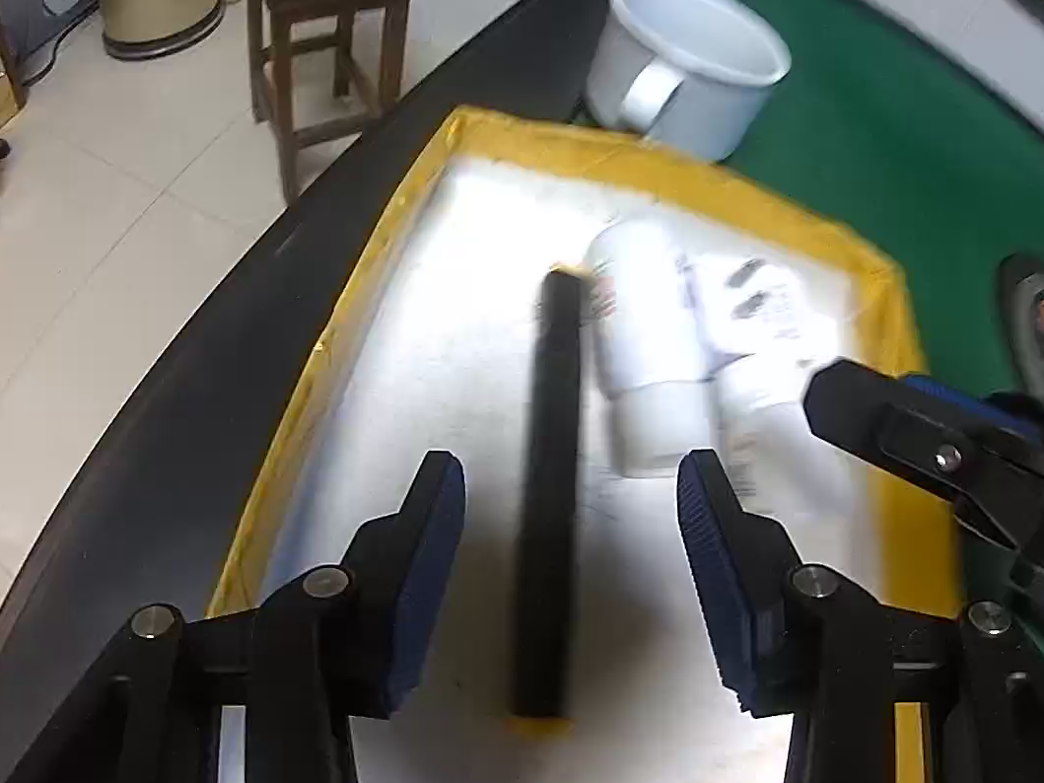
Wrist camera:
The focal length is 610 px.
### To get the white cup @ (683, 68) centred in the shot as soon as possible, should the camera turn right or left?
Right.

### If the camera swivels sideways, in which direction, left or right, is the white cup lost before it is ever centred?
Left.

